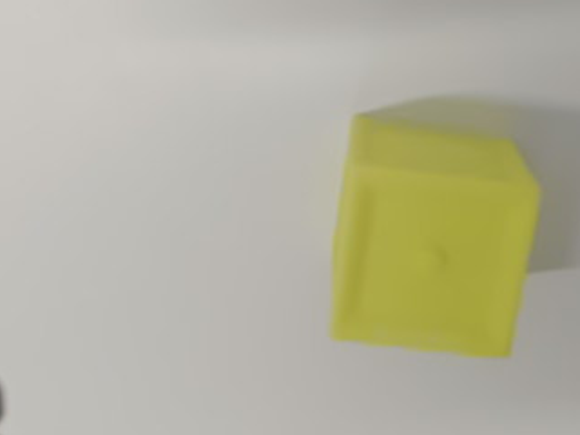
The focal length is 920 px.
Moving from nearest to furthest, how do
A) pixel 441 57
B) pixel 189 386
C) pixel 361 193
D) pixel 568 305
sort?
pixel 361 193
pixel 441 57
pixel 568 305
pixel 189 386

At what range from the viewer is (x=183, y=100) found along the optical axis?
0.993ft

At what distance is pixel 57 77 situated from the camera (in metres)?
0.304

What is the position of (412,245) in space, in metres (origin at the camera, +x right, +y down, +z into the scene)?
(0.035, 0.008, 0.260)

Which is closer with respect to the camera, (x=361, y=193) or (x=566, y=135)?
(x=361, y=193)

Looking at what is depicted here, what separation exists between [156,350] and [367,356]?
0.245 feet

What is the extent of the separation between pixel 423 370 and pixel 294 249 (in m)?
0.065

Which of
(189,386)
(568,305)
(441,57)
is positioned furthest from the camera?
(189,386)

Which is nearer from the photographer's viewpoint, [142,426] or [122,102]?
[122,102]

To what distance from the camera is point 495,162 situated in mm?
271

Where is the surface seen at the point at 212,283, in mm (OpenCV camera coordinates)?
(-27, 23, 325)

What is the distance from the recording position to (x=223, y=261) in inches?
12.65

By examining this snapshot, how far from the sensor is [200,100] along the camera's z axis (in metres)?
0.302

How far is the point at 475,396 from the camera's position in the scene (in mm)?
332

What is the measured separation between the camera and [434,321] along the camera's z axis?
267 millimetres

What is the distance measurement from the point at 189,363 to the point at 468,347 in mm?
111

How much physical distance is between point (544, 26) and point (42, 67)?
0.531 feet

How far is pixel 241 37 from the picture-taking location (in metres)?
0.294

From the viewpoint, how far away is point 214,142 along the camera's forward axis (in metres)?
0.307

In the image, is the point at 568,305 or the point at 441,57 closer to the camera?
the point at 441,57

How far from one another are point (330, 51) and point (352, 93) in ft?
0.051

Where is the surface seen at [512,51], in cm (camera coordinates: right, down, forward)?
(7.1, -5.3, 28.8)

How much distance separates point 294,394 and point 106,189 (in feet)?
0.326
